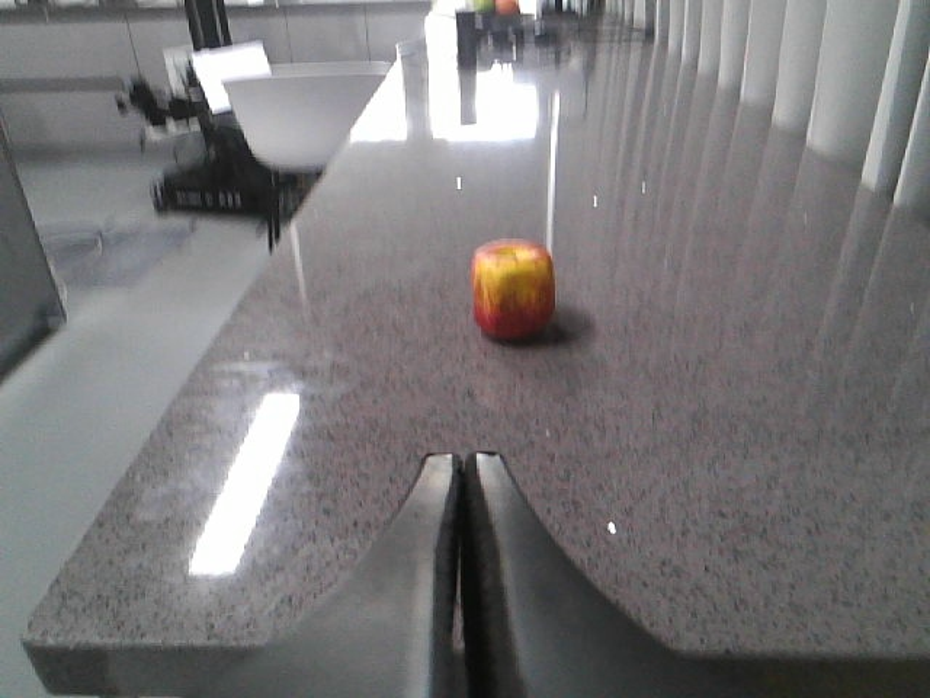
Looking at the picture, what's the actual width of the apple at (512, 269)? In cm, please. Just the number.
6.1

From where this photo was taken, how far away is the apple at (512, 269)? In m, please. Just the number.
0.525

